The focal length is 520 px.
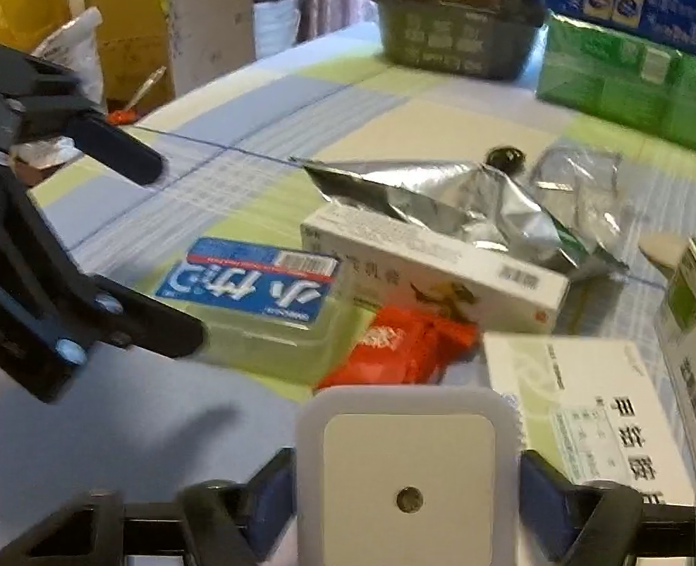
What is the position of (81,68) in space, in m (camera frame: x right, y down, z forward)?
(-0.593, -0.477, 0.990)

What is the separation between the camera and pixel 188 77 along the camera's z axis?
114.2 centimetres

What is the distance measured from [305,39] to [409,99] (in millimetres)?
1286

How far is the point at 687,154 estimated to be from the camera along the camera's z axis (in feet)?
1.379

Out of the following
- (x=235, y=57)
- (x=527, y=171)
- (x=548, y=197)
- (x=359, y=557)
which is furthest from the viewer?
(x=235, y=57)

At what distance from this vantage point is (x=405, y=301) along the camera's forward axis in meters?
0.242

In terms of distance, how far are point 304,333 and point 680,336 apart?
0.175 m

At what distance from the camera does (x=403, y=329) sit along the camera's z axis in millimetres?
215

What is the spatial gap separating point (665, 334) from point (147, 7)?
1.176 metres

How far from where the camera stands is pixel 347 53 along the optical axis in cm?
60.3

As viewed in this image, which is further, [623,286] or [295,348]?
[623,286]

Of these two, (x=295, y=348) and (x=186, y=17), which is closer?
(x=295, y=348)

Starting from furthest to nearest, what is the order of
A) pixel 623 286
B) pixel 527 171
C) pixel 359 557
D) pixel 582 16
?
pixel 582 16, pixel 527 171, pixel 623 286, pixel 359 557

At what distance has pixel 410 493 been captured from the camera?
123 mm

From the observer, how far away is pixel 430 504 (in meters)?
0.120

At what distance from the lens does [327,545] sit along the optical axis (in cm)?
11.8

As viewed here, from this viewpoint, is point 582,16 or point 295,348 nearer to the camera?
point 295,348

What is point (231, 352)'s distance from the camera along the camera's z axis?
0.224 m

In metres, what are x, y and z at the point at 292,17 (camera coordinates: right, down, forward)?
(-0.185, -0.804, 1.458)

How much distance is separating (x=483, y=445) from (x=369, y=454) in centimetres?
2.8

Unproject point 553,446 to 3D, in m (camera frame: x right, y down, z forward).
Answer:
(0.069, 0.055, 0.163)

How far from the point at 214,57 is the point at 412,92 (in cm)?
91.1

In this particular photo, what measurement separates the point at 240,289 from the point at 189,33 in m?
1.098
